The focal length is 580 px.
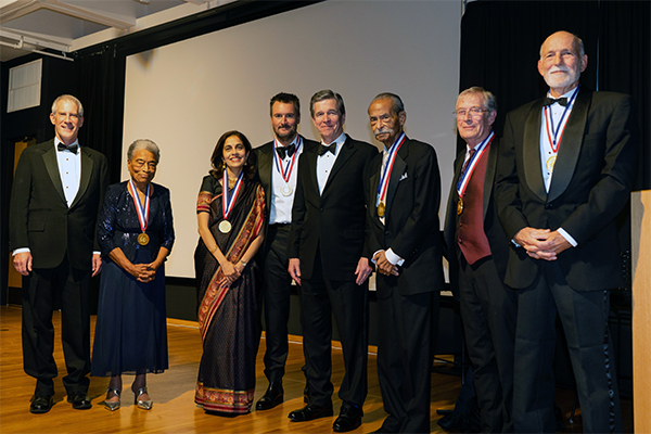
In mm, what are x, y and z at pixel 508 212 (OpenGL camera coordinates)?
(784, 21, -2467)

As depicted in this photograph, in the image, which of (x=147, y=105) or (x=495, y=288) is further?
(x=147, y=105)

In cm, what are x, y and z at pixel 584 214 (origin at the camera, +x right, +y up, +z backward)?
(98, 1, -218)

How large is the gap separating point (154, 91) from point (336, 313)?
5.68 m

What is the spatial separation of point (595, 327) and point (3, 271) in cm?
898

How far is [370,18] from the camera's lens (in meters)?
5.64

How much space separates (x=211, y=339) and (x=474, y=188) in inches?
65.0

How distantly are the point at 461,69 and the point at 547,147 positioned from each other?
2.66 m

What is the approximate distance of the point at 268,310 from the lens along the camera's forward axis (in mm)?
3506

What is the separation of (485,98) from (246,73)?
14.6ft

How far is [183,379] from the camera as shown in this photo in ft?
13.6

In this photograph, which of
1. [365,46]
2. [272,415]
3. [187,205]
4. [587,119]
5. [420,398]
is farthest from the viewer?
[187,205]

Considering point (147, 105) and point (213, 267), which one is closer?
point (213, 267)

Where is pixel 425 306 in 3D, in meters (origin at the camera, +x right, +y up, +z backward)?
(0.48, -0.43, -2.76)

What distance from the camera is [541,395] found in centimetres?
238

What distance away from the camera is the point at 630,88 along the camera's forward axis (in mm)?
4004

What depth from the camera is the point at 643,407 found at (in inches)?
87.7

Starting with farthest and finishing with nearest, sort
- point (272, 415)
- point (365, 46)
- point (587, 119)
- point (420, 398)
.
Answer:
point (365, 46) → point (272, 415) → point (420, 398) → point (587, 119)

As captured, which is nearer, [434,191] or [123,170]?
[434,191]

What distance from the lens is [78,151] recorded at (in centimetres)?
353

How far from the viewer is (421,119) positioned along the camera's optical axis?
5.27 metres

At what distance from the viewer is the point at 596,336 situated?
2.20 meters

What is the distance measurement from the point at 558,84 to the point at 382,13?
3.53 meters
